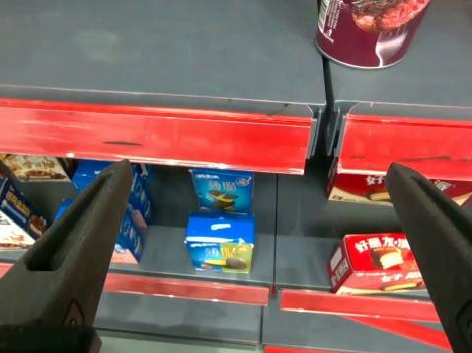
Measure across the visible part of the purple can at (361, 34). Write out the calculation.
True size ≈ 6.2 cm
Edge pixels: (317, 34), (414, 34)
Apparent size = 414 − 317 = 97 px
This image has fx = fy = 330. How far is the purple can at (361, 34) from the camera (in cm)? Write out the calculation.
Depth = focal length × true size / apparent size = 330 × 6.2 / 97 = 21.1 cm
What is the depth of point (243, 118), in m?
0.22
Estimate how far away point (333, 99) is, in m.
0.21
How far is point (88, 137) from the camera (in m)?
0.23
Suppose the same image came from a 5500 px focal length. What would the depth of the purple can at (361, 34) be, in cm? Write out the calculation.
Depth = focal length × true size / apparent size = 5500 × 6.2 / 97 = 351.5 cm
